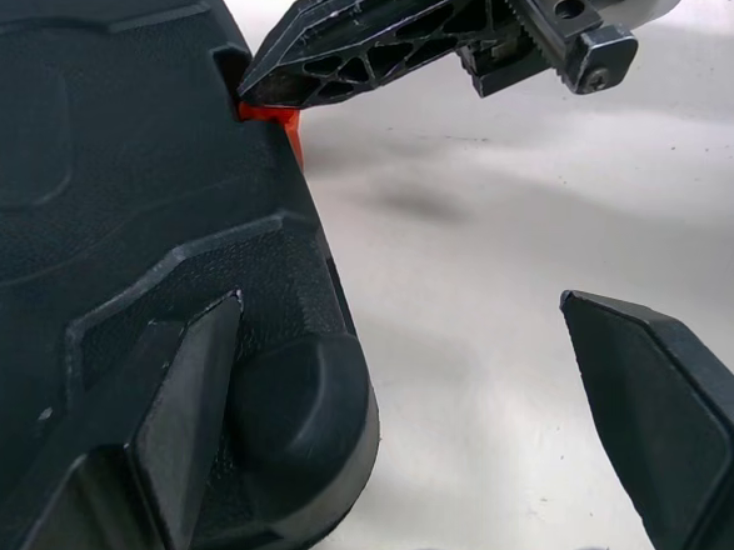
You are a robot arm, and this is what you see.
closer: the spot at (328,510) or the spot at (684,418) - the spot at (684,418)
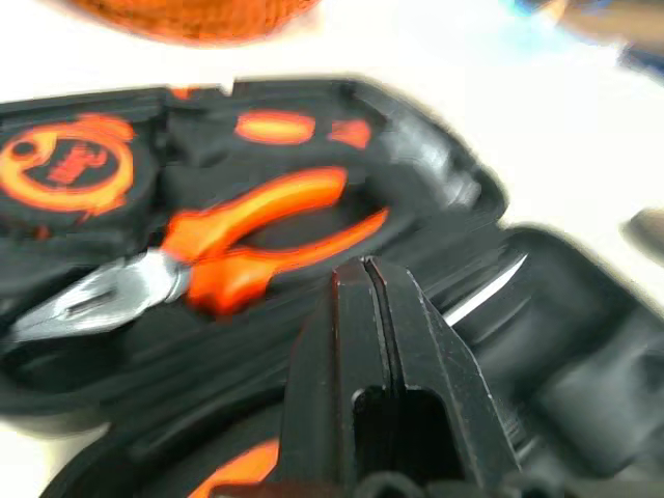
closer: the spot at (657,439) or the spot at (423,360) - the spot at (423,360)
